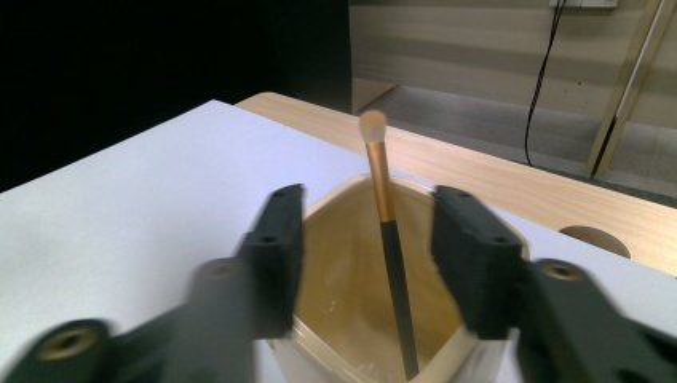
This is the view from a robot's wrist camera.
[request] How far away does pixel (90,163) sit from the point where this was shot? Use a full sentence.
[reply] The estimated depth of pixel (90,163) from the camera is 45.4 cm.
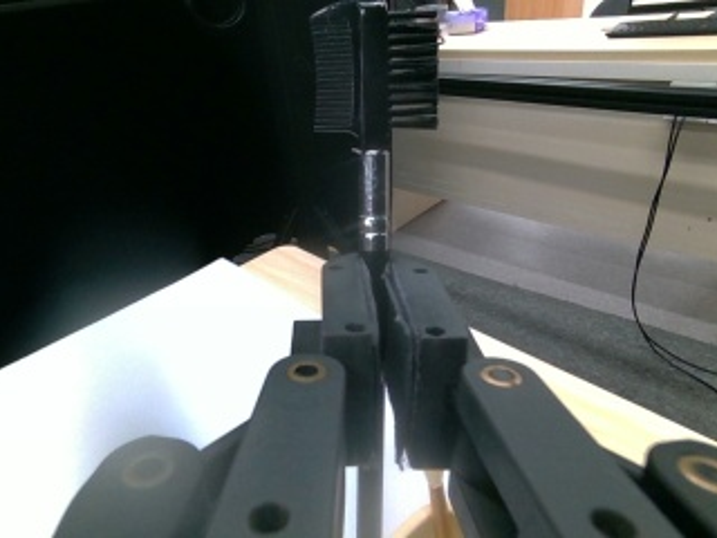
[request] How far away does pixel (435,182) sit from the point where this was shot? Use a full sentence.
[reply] The estimated depth of pixel (435,182) from the camera is 168.2 cm.
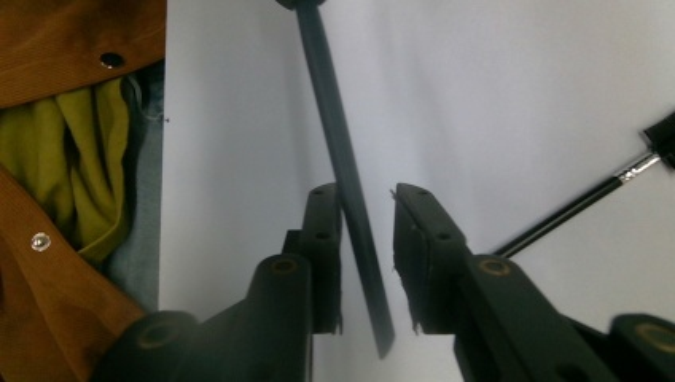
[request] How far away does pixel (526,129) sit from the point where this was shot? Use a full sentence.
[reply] The estimated depth of pixel (526,129) from the camera is 16.7 cm.
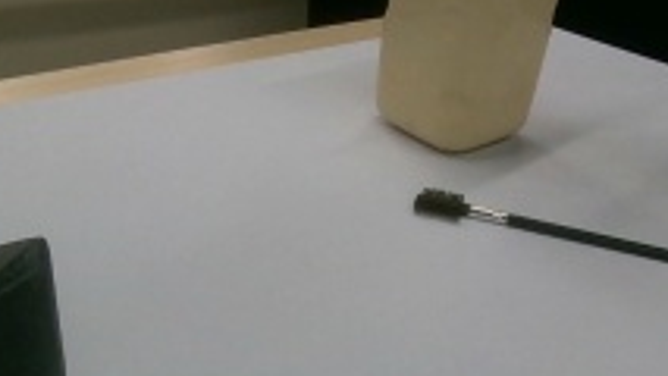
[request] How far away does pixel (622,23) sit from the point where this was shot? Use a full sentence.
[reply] The estimated depth of pixel (622,23) from the camera is 104.9 cm.
